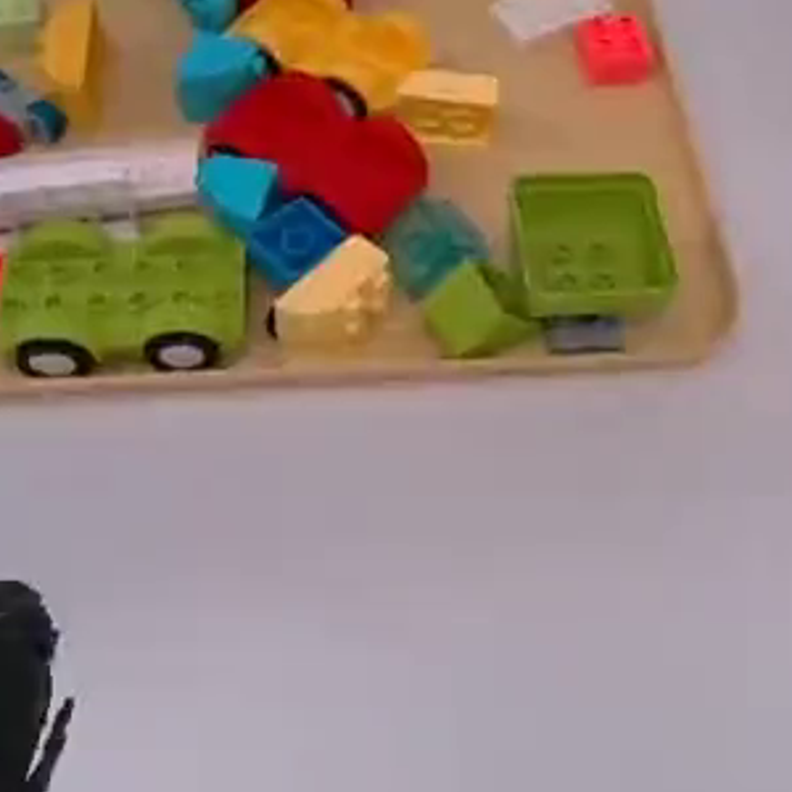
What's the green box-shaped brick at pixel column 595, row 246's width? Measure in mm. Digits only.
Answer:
67
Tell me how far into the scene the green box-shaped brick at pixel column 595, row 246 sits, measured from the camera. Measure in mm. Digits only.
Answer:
442
